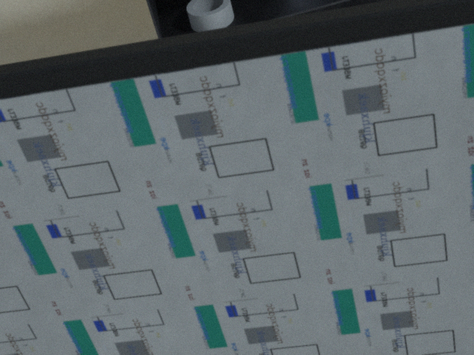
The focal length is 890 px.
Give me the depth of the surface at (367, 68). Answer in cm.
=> Maybe 28.8 cm.
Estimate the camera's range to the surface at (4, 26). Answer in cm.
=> Roughly 294.6 cm from the viewpoint.
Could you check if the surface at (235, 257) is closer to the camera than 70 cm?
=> Yes.
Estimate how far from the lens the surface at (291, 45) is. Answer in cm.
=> I'd say 28.4 cm.
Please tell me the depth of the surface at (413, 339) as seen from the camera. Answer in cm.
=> 37.8 cm or so.
